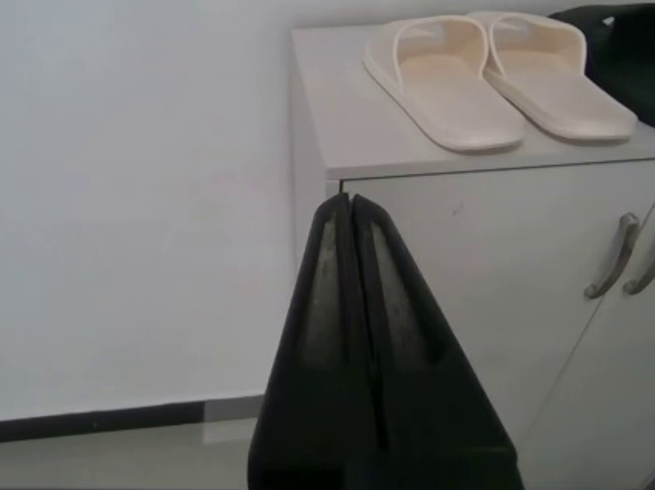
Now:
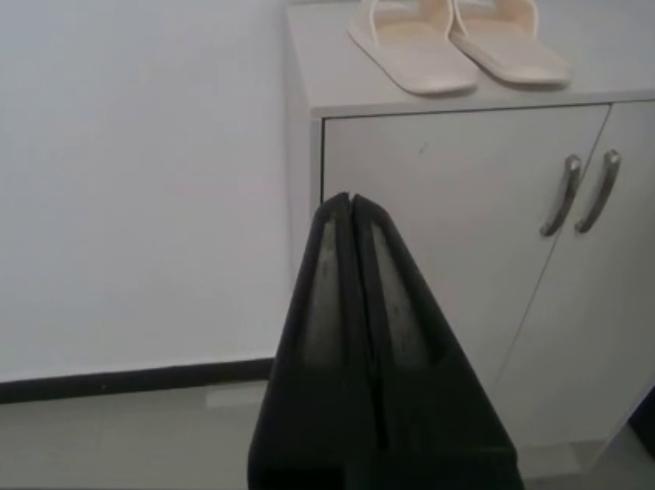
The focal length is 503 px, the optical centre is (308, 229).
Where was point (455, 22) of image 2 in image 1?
[490, 58]
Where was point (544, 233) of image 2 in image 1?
[590, 295]
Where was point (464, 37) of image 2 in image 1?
[502, 77]
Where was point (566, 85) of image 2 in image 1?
[627, 139]
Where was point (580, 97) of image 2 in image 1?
[642, 152]
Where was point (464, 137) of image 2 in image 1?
[506, 198]
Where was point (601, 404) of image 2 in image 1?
[634, 457]
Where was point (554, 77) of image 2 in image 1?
[615, 134]
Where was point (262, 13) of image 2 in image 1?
[265, 35]
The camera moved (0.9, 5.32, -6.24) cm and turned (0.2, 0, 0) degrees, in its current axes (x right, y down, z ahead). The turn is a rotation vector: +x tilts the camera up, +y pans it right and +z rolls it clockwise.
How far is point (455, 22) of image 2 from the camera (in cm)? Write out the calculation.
Match in image 1: (490, 58)
Lens distortion: small
Without the rotation = (490, 58) rotated by (-0.2, 0, 0) degrees = (490, 60)
Disparity in y = 60 - 22 = 38 px
Pixels from centre = 60 - 229 = -169 px
Depth = (focal length * move down - pixels from centre * move ahead) / disparity = (503 * 5.32 - (-169) * (-6.24)) / 38 = (2675.96 - 1054.56) / 38 = 1621.4 / 38 = 42.7 cm
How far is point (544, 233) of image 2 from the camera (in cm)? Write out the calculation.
Match in image 1: (590, 295)
Lens distortion: small
Without the rotation = (590, 295) rotated by (-0.2, 0, 0) degrees = (590, 297)
Disparity in y = 297 - 233 = 64 px
Pixels from centre = 297 - 229 = 68 px
Depth = (focal length * move down - pixels from centre * move ahead) / disparity = (503 * 5.32 - 68 * (-6.24)) / 64 = (2675.96 - (-424.32)) / 64 = 3100.28 / 64 = 48.4 cm
